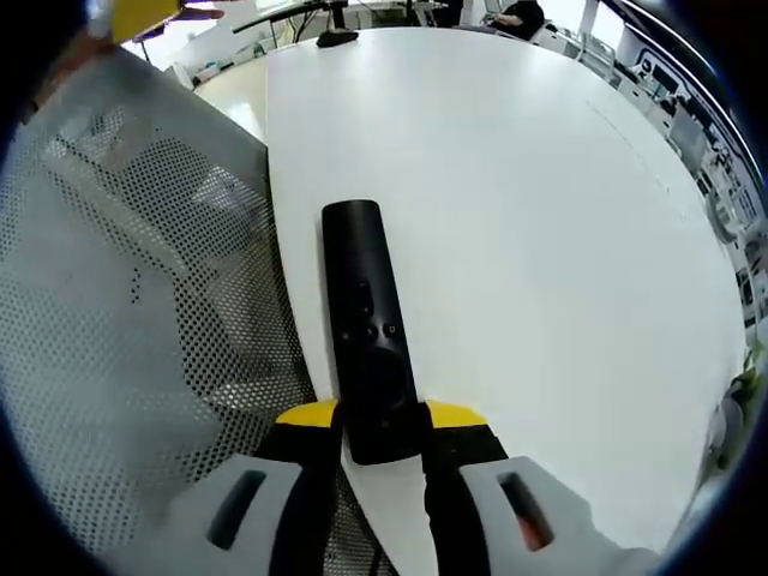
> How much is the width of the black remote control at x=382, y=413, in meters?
0.037
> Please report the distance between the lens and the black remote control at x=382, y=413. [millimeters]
113
